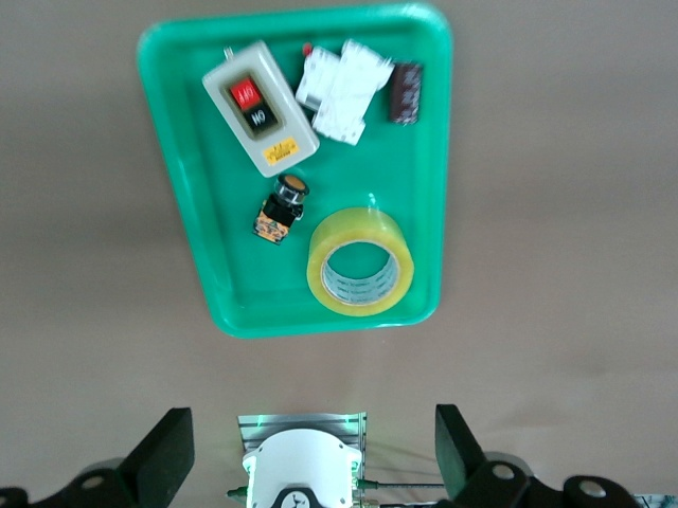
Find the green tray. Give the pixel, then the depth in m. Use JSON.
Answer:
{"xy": [212, 245], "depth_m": 0.441}

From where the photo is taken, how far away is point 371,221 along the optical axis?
415 millimetres

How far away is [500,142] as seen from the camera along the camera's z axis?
412mm

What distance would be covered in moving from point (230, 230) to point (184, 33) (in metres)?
0.192

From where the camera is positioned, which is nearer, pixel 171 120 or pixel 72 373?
pixel 171 120

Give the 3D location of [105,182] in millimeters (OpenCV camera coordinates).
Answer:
(-241, -78, 415)

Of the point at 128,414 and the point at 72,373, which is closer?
the point at 72,373

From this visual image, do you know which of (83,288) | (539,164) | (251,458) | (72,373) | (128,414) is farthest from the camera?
(251,458)

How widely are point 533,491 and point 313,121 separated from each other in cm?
32.6

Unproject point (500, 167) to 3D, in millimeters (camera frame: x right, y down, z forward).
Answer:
(164, -94, 425)

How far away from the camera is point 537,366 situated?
58.1 cm

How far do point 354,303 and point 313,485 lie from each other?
11.57 inches

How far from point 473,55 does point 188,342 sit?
461mm

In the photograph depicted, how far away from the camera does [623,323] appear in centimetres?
54.5

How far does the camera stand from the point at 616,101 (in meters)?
0.394

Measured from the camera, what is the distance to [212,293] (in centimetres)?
45.9

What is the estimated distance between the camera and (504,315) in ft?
1.736

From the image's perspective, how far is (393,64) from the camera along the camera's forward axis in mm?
347
